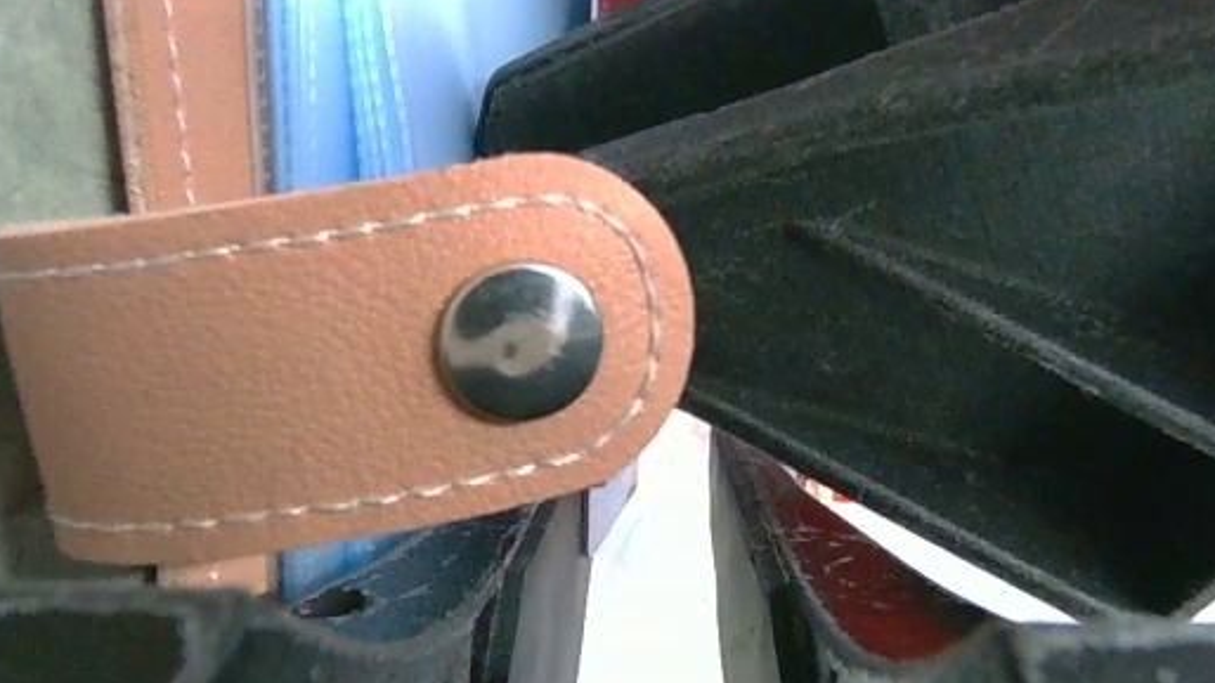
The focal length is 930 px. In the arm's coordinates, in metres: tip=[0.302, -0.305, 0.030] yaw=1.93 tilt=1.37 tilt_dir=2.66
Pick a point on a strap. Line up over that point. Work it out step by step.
Strap: pixel (225, 372)
Spot straight below the gripper: (538, 427)
Error right in the image ≈ -0.089 m
Error up in the image ≈ 0.029 m
Image right, in the arm's axes = (cos(yaw), sin(yaw)) = (cos(1.93), sin(1.93)) = (-0.352, 0.936)
Image up, in the arm's axes = (-sin(yaw), cos(yaw)) = (-0.936, -0.352)
Move = error right * image right + error up * image up = -0.089 * (-0.352, 0.936) + 0.029 * (-0.936, -0.352) = (0.004, -0.094) m
New position = tip + move = (0.302, -0.305) + (0.004, -0.094) = (0.306, -0.399) m
Length of the move = sqrt(0.004^2 + (-0.094)^2) = 0.094 m
Lined up to begin with (within 0.02 m)? 0.094 >= 0.02, so no
